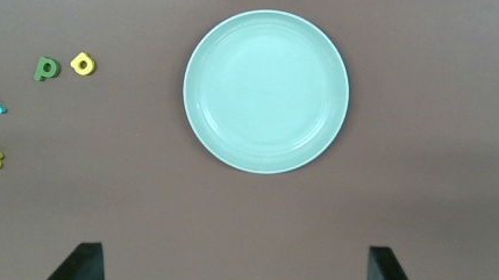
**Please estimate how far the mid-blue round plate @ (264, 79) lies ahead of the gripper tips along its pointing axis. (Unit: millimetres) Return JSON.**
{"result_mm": 403}

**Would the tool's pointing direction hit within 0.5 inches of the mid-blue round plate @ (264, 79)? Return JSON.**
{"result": false}

